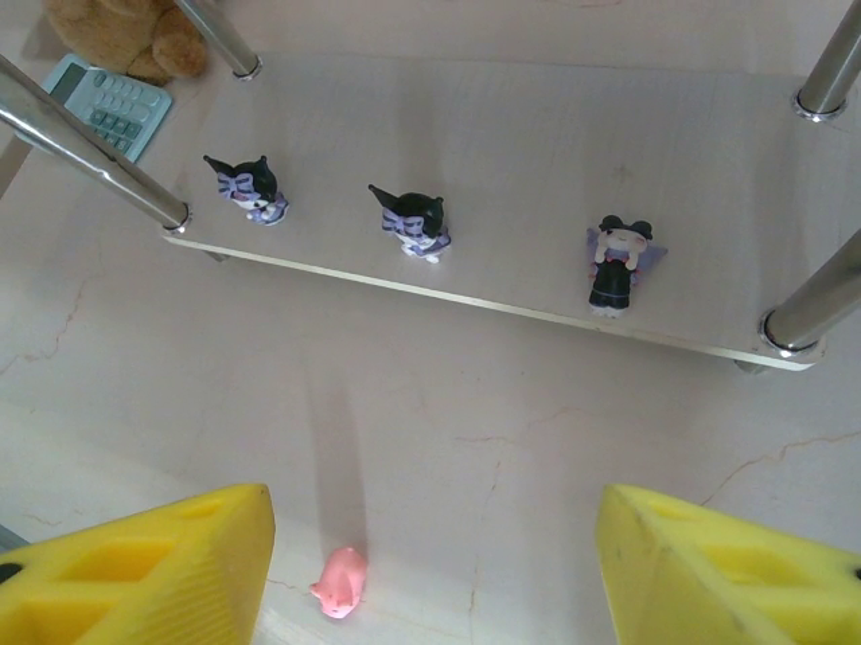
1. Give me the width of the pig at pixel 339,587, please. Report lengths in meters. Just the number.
0.031
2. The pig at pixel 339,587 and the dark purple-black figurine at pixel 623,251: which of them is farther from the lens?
pig
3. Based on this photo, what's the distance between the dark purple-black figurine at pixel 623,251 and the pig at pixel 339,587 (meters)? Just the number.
0.288
